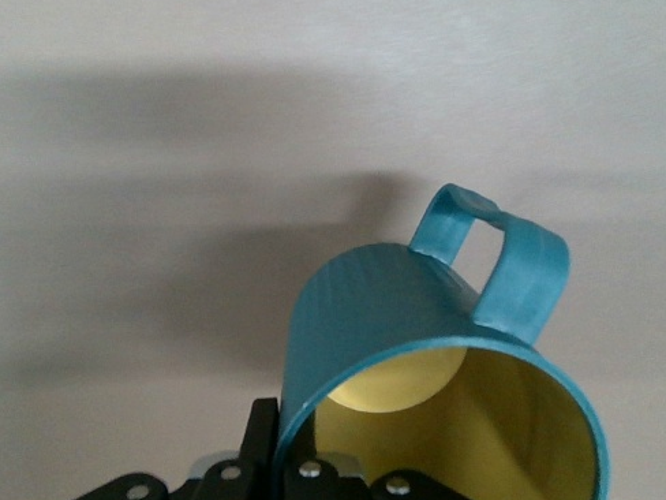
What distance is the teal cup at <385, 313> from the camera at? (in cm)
13.3 centimetres.
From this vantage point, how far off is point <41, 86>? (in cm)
22.3 centimetres.
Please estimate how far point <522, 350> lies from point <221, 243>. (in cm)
16.1 centimetres.
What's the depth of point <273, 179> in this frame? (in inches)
9.4 inches.
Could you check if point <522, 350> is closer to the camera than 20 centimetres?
Yes.
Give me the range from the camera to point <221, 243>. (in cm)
24.7 centimetres.
